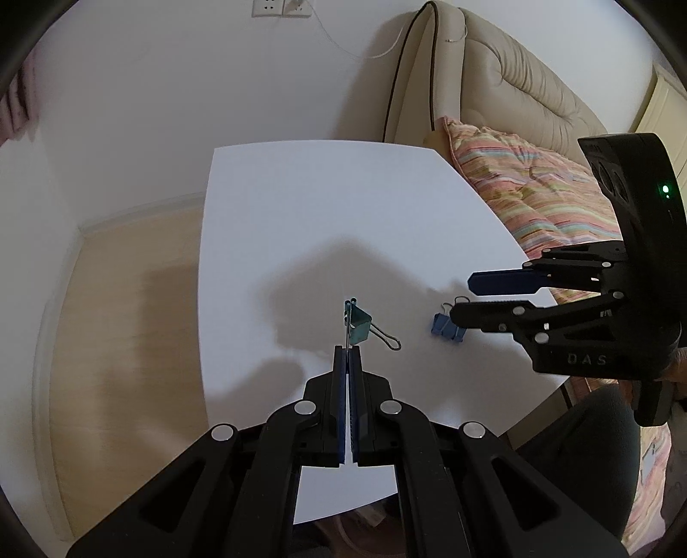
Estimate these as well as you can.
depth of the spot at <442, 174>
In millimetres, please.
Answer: 334
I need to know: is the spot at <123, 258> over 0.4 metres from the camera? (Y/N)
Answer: Y
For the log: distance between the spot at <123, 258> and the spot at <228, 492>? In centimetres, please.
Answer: 102
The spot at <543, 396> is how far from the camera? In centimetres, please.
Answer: 17
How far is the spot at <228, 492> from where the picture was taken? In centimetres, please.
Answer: 5
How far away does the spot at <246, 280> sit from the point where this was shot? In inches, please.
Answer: 7
